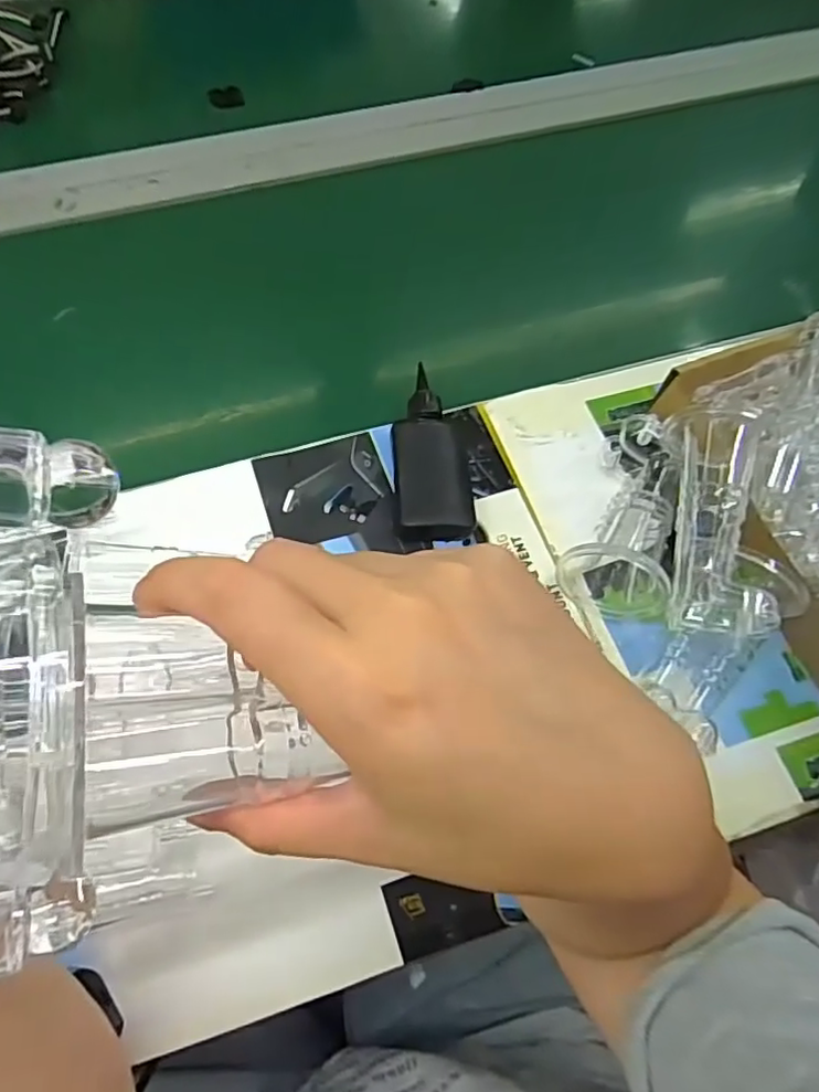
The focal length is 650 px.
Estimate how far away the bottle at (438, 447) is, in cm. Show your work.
Endpoints: (417, 364), (447, 542)
Real size ≈ 13.4 cm
Size in pixels = √((447 − 417)² + (542 − 364)²) = 181 px
Depth = focal length × real size / size in pixels = 650 × 13.4 / 181 = 48.1 cm
